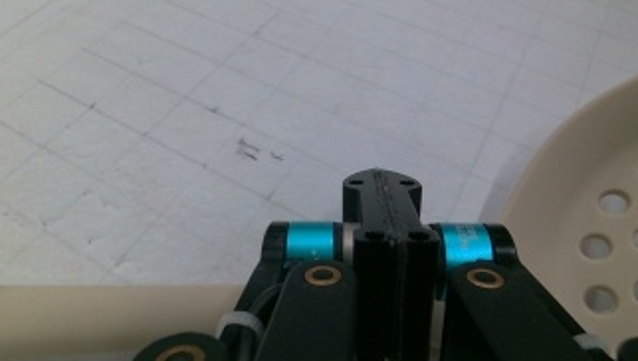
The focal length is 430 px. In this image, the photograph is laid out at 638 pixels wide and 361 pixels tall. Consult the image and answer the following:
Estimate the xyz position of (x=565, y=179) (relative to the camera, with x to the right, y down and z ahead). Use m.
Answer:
(0.061, 0.000, 0.103)

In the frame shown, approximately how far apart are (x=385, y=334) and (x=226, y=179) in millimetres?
73

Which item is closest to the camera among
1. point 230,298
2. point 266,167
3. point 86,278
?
point 230,298

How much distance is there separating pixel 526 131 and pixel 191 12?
5.35 inches

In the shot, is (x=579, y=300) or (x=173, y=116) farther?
(x=173, y=116)

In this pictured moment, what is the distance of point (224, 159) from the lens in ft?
0.441

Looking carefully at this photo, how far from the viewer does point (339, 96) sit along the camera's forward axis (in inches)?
5.92

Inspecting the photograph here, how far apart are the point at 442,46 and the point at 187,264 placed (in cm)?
12.3

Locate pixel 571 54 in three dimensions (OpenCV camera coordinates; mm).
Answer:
(99, -49, 165)

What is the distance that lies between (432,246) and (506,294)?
14 mm

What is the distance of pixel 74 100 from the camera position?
0.149 metres

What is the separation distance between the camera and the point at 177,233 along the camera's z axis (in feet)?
0.393

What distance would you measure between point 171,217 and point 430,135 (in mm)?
84

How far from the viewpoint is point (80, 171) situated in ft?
0.432

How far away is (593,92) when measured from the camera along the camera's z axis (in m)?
0.153

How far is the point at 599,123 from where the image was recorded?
0.106m

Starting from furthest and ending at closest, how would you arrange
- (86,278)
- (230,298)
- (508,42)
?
1. (508,42)
2. (86,278)
3. (230,298)

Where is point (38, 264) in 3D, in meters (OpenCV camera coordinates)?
(-0.073, 0.022, 0.115)

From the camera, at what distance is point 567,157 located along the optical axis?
106 millimetres

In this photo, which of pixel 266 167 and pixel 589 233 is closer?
pixel 589 233

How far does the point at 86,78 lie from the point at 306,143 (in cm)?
8.3

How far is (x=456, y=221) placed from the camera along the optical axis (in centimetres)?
12.0
